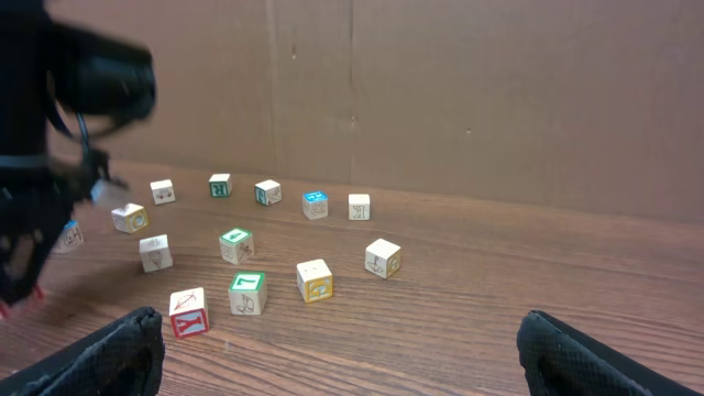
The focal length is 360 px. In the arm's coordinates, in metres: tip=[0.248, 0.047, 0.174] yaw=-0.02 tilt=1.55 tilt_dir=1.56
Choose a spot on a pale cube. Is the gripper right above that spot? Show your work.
Pale cube: at (248, 286)
Going straight down, the gripper lands: below the image
Error right in the image ≈ -0.099 m
Error up in the image ≈ 0.202 m
Image right, in the arm's axes = (cos(yaw), sin(yaw)) = (cos(-0.02), sin(-0.02)) = (1.000, -0.020)
Image up, in the arm's axes = (-sin(yaw), cos(yaw)) = (0.020, 1.000)
Move = error right * image right + error up * image up = -0.099 * (1.000, -0.020) + 0.202 * (0.020, 1.000) = (-0.095, 0.204) m
New position = tip + move = (0.248, 0.047) + (-0.095, 0.204) = (0.153, 0.251) m
Length of the move = sqrt((-0.095)^2 + 0.204^2) = 0.225 m
Lined up (within 0.02 m)? 0.225 >= 0.02, so no
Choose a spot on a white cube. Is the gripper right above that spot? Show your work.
White cube: at (382, 260)
Going straight down, the gripper lands: below the image
Error right in the image ≈ 0.036 m
Error up in the image ≈ 0.257 m
Image right, in the arm's axes = (cos(yaw), sin(yaw)) = (cos(-0.02), sin(-0.02)) = (1.000, -0.020)
Image up, in the arm's axes = (-sin(yaw), cos(yaw)) = (0.020, 1.000)
Move = error right * image right + error up * image up = 0.036 * (1.000, -0.020) + 0.257 * (0.020, 1.000) = (0.041, 0.256) m
New position = tip + move = (0.248, 0.047) + (0.041, 0.256) = (0.289, 0.303) m
Length of the move = sqrt(0.041^2 + 0.256^2) = 0.259 m
Lined up (within 0.02 m)? 0.259 >= 0.02, so no
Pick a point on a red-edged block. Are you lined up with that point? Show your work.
Red-edged block: at (189, 320)
Going straight down, the gripper lands: below the image
Error right in the image ≈ -0.144 m
Error up in the image ≈ 0.168 m
Image right, in the arm's axes = (cos(yaw), sin(yaw)) = (cos(-0.02), sin(-0.02)) = (1.000, -0.020)
Image up, in the arm's axes = (-sin(yaw), cos(yaw)) = (0.020, 1.000)
Move = error right * image right + error up * image up = -0.144 * (1.000, -0.020) + 0.168 * (0.020, 1.000) = (-0.141, 0.171) m
New position = tip + move = (0.248, 0.047) + (-0.141, 0.171) = (0.107, 0.218) m
Length of the move = sqrt((-0.141)^2 + 0.171^2) = 0.222 m
Lined up (within 0.02 m)? 0.222 >= 0.02, so no
